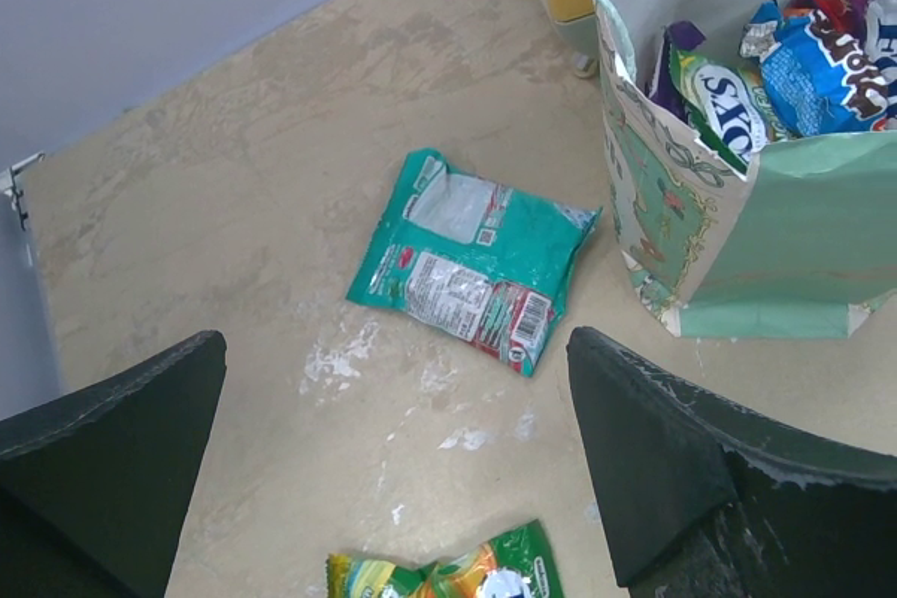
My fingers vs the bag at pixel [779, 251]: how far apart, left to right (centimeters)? 17.2 right
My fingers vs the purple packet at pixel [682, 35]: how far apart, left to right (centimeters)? 16.1 right
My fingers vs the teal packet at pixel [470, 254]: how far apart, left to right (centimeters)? 4.1 right
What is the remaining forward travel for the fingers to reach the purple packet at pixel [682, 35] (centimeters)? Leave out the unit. 23.8
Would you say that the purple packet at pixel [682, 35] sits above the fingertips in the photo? yes
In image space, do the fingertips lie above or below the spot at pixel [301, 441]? above
